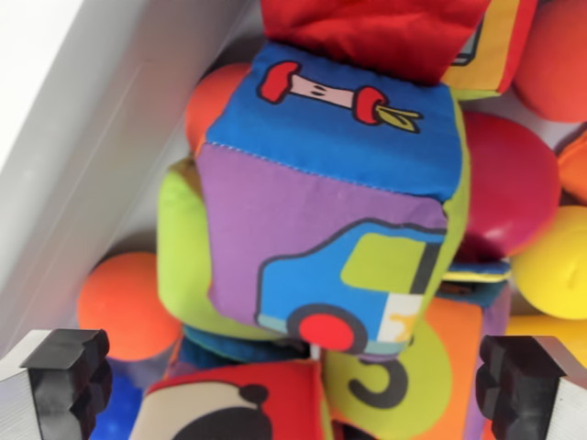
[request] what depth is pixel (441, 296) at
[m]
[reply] Close to 0.207 metres.
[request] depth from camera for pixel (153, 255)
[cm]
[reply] About 26.8 centimetres from the camera.
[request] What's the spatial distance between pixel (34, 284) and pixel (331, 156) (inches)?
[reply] Looks like 5.9 inches.
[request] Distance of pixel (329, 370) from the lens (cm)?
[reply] About 22.5 centimetres.
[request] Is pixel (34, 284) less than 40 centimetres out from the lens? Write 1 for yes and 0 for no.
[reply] 1
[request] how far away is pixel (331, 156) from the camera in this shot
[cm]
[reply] 12.7 centimetres.
